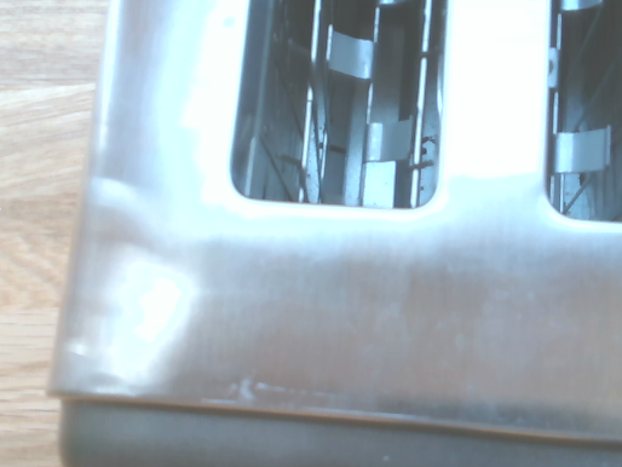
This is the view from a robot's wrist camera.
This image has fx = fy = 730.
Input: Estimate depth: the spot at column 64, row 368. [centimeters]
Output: approximately 13.2 cm
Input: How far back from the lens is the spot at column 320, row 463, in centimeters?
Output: approximately 12.3 cm
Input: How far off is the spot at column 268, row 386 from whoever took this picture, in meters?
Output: approximately 0.124 m
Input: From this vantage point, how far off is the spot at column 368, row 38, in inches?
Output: approximately 8.7 in
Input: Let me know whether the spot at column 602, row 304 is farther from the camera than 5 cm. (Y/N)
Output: Y
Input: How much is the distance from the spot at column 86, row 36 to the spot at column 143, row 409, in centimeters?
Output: approximately 23.2 cm
